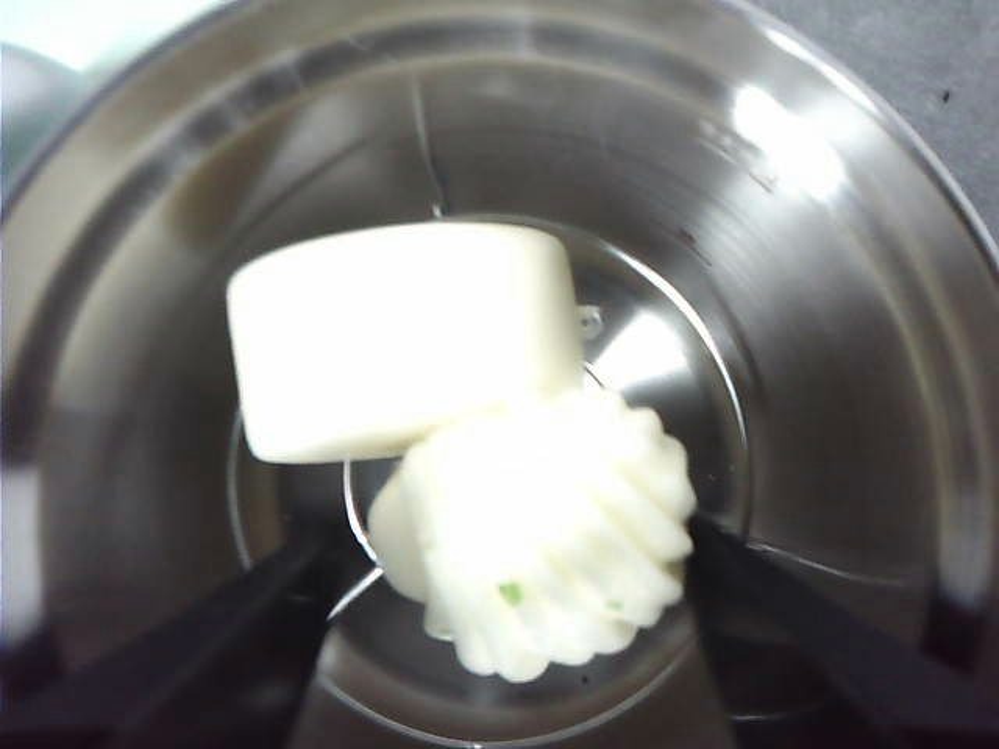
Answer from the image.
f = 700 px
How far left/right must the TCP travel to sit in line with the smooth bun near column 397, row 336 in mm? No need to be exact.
left: 18

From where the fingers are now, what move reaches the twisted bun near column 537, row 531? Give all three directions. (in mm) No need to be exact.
right: 2; up: 17; back: 22

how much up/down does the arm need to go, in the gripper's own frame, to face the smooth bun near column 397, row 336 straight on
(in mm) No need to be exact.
up: 39

